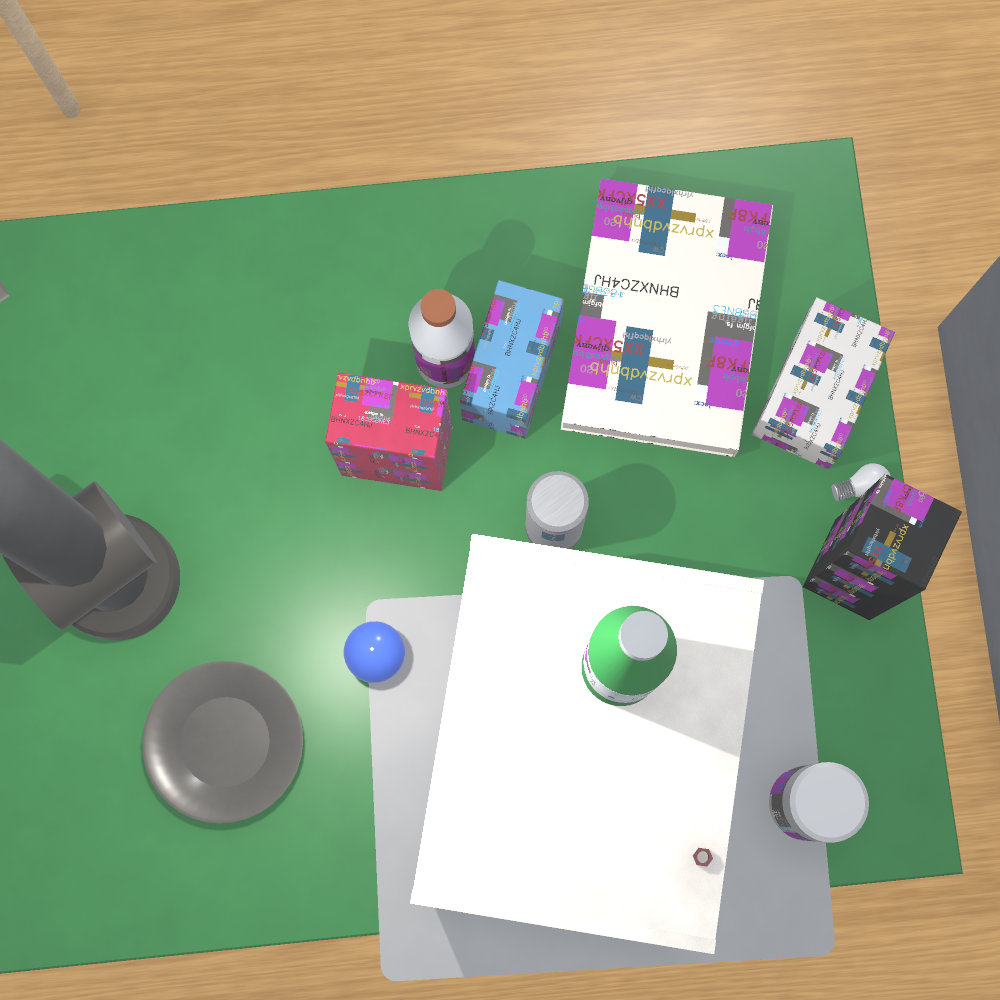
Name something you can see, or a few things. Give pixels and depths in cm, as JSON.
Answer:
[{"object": "book", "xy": [668, 318], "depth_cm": 156.1}, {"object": "box", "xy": [882, 548], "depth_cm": 133.5}]

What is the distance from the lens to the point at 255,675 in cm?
151.6

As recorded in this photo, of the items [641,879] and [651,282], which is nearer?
[641,879]

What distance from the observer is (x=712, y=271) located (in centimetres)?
156.9

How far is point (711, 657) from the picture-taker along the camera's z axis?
4.195ft

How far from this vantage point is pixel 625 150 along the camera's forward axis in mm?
2445

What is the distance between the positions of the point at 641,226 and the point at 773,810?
0.554 meters

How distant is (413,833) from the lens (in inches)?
59.18

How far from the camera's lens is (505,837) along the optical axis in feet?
4.116

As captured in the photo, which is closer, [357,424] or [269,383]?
[357,424]

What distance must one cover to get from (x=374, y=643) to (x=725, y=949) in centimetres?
41.4

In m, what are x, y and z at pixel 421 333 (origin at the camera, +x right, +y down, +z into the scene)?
(-0.068, -0.145, 1.453)

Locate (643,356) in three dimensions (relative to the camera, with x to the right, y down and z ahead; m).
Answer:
(0.134, -0.134, 1.554)

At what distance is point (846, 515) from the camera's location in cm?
147.6

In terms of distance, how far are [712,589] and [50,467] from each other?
65.9 cm

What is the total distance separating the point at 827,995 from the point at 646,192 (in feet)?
3.881

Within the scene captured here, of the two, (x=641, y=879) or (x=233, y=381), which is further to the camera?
(x=233, y=381)

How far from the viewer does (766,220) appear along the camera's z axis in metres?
1.578
